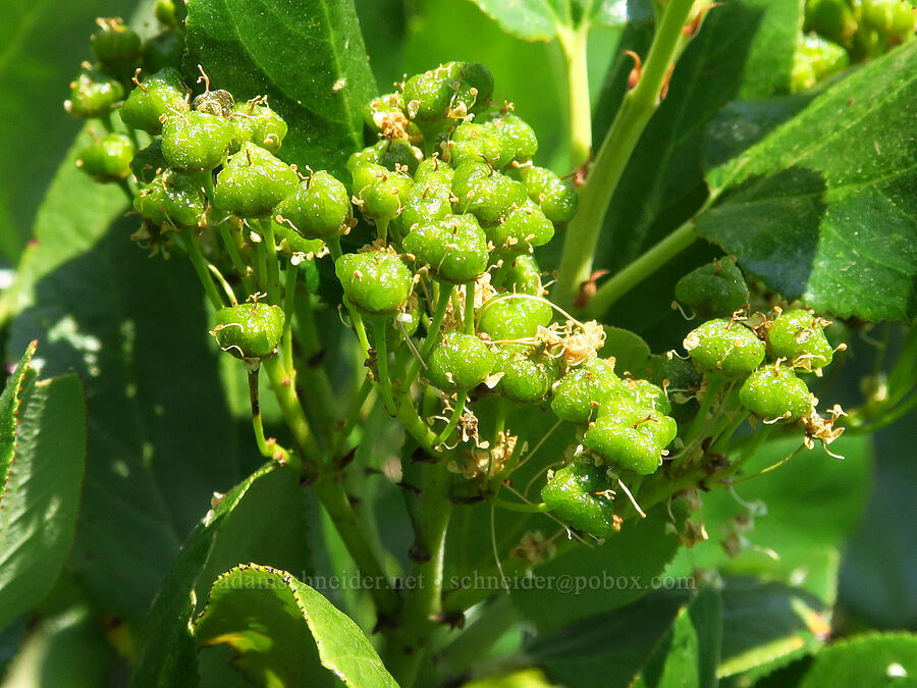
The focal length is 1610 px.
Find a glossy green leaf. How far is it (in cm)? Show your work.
Location: (133, 403)
Endpoints: (112, 225), (143, 617)
Apparent size = √((143 - 112)² + (617 - 225)²) = 393 px
Actual size ≈ 2.9 cm
Distance from the camera = focal length · actual size / apparent size = 1610 · 2.9 / 393 = 11.9 cm
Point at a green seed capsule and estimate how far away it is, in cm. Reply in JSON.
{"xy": [632, 437], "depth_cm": 8.4}
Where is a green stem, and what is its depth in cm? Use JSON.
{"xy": [577, 92], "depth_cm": 10.6}
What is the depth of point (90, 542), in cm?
11.5
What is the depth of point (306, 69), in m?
0.09
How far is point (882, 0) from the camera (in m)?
0.10
